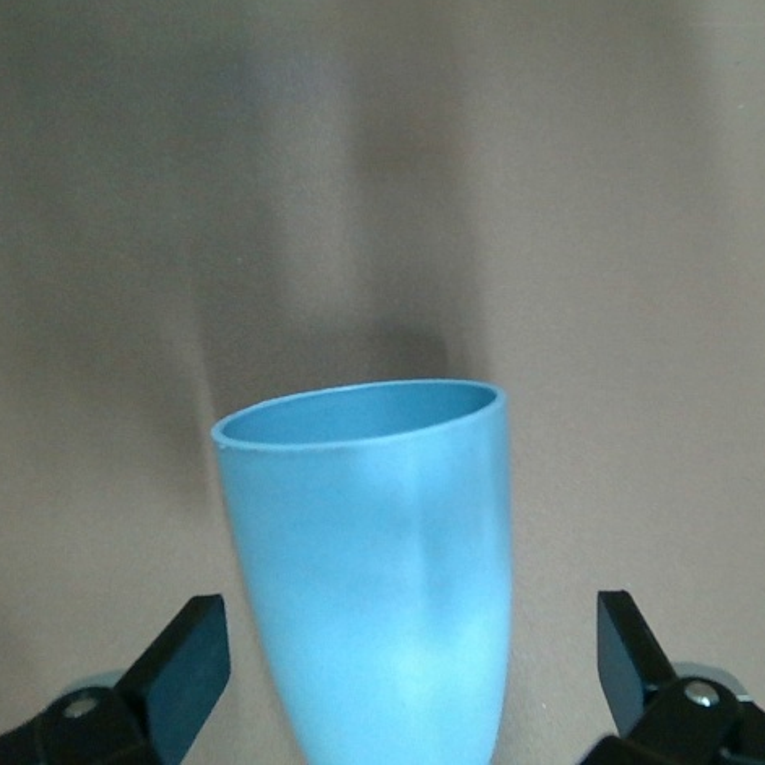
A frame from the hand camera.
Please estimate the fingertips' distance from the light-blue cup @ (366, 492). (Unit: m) 0.041 m
